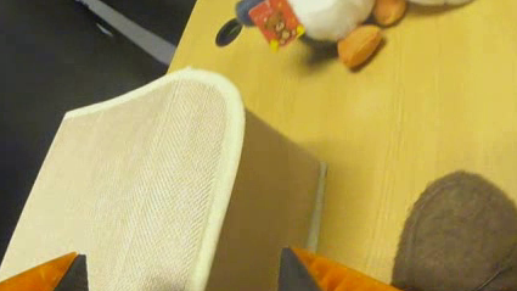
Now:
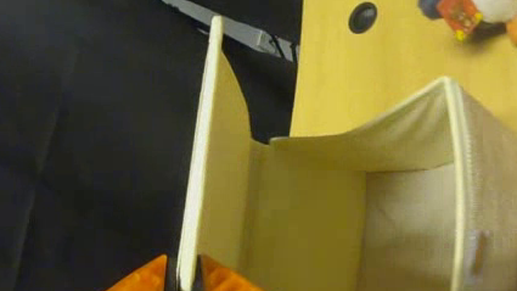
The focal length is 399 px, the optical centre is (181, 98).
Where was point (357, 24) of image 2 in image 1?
[222, 38]
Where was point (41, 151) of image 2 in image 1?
out of view
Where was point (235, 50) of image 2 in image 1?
[130, 52]
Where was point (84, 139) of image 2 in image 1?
out of view
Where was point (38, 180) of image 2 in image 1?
out of view
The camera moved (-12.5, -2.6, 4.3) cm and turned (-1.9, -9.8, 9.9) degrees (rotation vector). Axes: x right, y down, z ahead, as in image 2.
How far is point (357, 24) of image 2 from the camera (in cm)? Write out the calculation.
Match in image 1: (222, 38)
Lens distortion: too large to triangulate
Depth ≈ 56.4 cm
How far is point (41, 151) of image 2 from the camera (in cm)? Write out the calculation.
Match in image 1: out of view, so can't triangulate
Depth ≈ 78.1 cm
